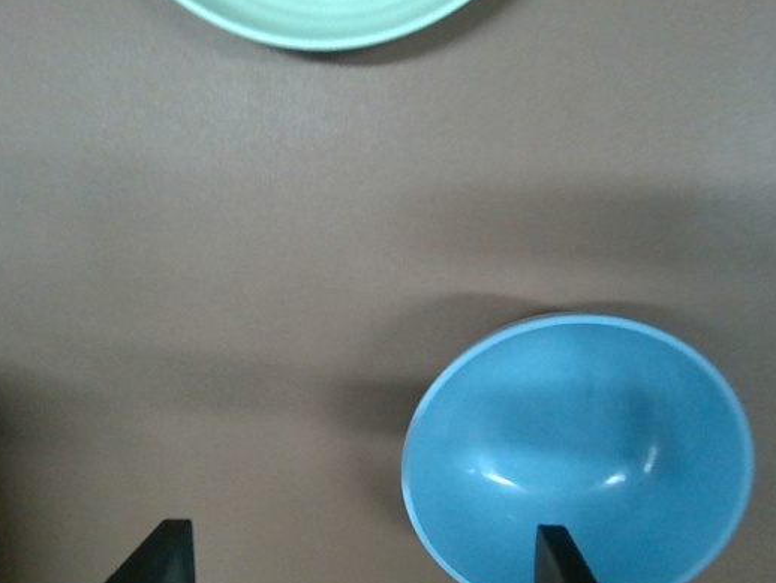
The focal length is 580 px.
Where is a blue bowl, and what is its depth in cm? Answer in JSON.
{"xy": [587, 423], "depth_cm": 27.5}
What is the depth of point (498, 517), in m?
0.28
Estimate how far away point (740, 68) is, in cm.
23.2
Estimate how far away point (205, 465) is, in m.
0.31
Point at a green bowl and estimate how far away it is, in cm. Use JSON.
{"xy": [322, 11], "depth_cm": 23.2}
